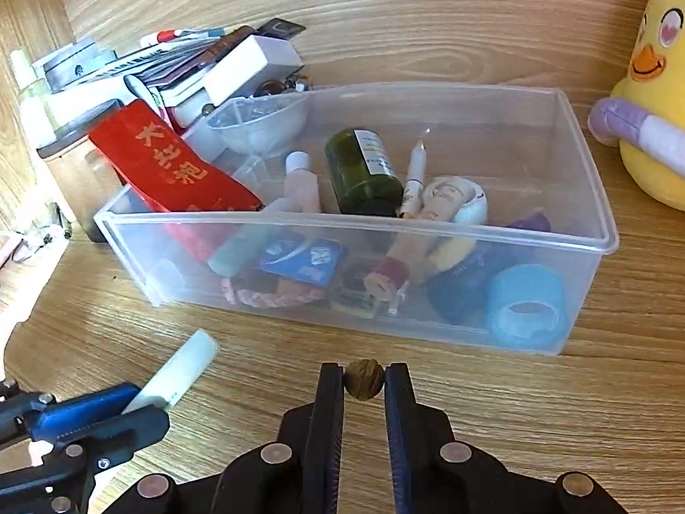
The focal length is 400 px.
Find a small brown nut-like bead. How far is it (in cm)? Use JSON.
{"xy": [364, 376], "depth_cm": 12.6}
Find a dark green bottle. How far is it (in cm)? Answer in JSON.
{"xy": [367, 187], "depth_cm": 22.5}
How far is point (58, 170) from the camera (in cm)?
25.7
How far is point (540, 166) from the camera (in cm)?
25.3
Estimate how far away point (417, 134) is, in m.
0.270
